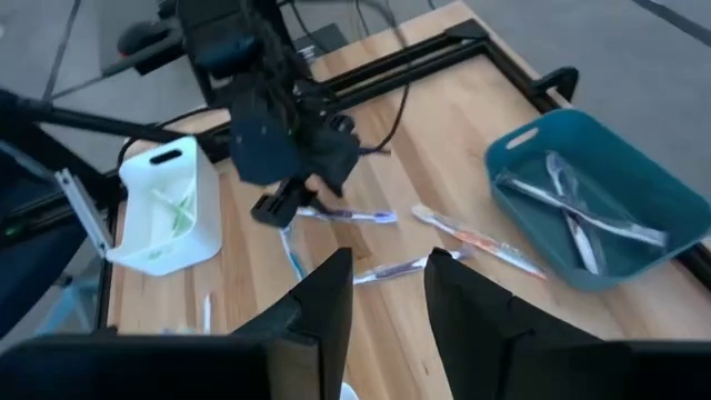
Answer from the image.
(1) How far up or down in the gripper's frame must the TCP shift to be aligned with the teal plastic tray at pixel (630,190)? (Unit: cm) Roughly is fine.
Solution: down 8 cm
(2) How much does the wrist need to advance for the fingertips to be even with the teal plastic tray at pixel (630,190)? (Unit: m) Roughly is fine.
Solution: 0.30 m
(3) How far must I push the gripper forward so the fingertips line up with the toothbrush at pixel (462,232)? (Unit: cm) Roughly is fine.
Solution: 33 cm
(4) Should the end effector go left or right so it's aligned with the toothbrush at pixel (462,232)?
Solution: right
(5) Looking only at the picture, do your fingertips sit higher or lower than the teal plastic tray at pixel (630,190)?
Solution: lower
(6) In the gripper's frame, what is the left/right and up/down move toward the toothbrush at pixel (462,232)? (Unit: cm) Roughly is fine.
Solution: right 13 cm, then down 15 cm
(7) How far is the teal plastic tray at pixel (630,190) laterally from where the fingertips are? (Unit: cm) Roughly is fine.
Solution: right 31 cm
